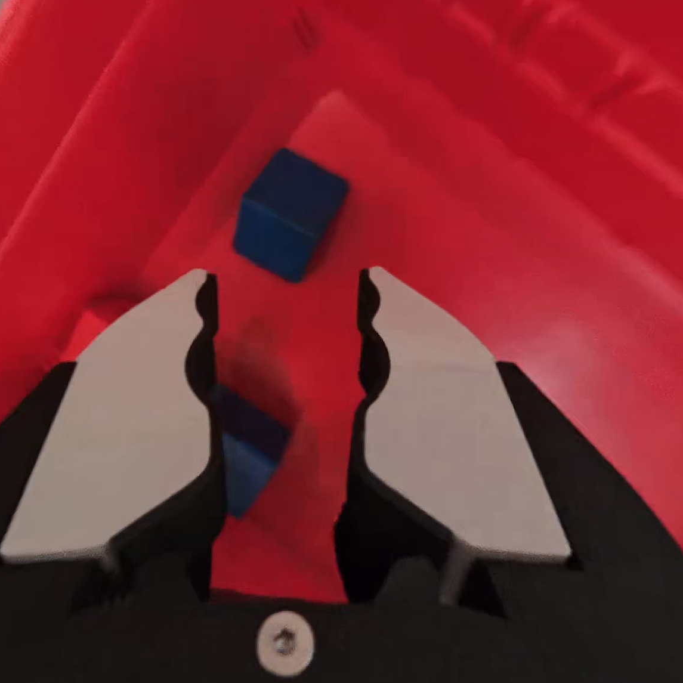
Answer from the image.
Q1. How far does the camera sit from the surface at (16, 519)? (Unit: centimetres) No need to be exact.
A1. 6

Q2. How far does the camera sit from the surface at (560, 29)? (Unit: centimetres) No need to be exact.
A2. 10

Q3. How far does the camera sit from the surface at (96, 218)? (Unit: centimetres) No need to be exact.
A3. 14

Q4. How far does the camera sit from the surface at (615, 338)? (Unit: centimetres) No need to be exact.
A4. 18

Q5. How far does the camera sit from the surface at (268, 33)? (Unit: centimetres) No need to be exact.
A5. 15

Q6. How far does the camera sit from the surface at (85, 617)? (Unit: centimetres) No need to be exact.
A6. 5

